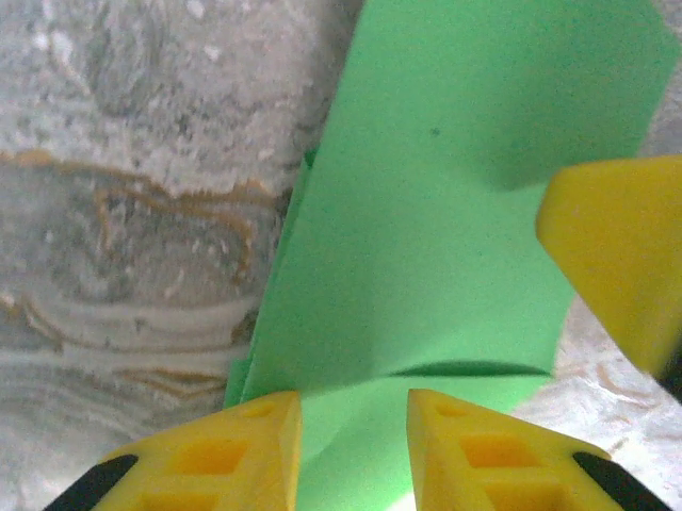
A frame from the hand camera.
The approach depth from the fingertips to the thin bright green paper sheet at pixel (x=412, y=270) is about 0.8 in.
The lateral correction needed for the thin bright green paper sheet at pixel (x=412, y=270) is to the right.
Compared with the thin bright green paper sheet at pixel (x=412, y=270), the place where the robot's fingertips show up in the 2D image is lower.
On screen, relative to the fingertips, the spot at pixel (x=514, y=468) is lower.
